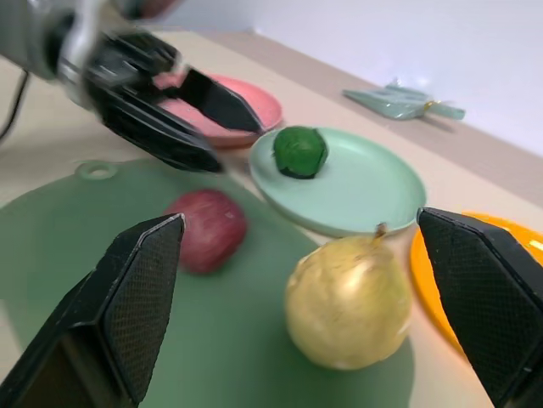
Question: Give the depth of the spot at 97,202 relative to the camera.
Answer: 288 millimetres.

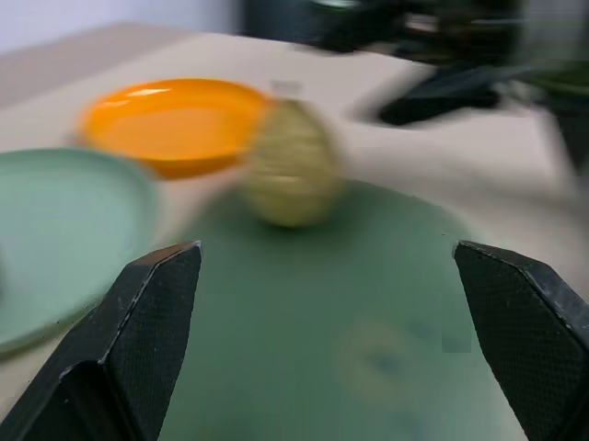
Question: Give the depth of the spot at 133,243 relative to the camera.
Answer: 242 millimetres.

